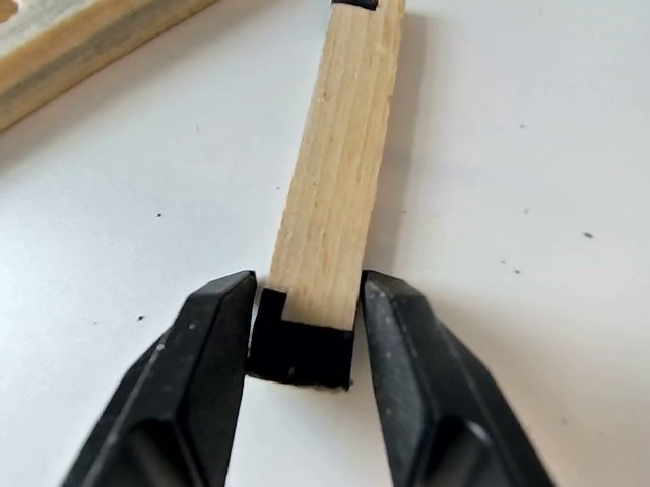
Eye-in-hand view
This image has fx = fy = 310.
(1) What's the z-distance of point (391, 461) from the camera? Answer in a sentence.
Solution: As far as I can tell, point (391, 461) is 2.6 in from the camera.
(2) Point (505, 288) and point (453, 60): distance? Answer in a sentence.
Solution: Point (505, 288) and point (453, 60) are 3.7 in apart.
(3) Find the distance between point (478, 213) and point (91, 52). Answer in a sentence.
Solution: In the real scene, point (478, 213) and point (91, 52) are separated by 6.2 in, point to point.
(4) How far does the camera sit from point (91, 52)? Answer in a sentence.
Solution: Point (91, 52) has a depth from the camera of 4.6 in.
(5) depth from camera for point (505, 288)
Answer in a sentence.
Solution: Point (505, 288) lies at roughly 4.1 in from the camera.
